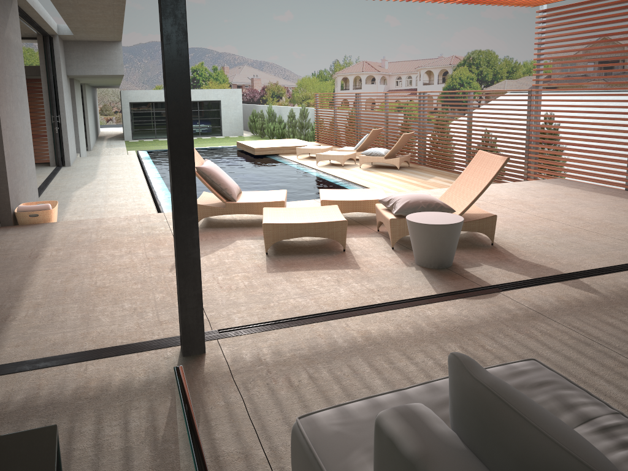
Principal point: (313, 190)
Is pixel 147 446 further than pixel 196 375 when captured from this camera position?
No

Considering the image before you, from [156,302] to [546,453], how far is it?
3.35m

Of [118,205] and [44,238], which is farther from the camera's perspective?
[118,205]

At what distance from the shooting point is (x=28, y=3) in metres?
8.93

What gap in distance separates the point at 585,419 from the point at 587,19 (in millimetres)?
7867

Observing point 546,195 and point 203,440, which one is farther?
point 546,195

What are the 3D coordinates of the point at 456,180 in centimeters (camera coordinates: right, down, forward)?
(148, -10, 564)

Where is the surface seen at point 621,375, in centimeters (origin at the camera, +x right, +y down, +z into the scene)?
(154, 93, 271)

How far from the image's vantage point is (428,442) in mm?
1046

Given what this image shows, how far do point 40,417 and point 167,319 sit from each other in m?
1.14

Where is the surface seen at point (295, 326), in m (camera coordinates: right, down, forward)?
(-0.12, 0.84, 3.35)

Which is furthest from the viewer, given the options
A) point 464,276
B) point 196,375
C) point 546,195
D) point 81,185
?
point 81,185

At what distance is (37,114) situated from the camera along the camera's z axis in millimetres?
17422

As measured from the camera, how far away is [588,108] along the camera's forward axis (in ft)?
56.7

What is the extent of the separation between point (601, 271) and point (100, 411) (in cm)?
370

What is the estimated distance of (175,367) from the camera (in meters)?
0.89

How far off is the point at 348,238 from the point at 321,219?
0.49 meters

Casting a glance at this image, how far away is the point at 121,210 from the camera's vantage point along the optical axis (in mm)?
8445

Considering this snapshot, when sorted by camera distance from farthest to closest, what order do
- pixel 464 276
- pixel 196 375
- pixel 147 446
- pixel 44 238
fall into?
pixel 44 238 > pixel 464 276 > pixel 196 375 > pixel 147 446

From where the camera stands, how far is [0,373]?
2.84 meters

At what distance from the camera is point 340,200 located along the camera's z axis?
5890 millimetres

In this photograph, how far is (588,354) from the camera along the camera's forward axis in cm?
293

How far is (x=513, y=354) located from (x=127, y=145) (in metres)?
26.9
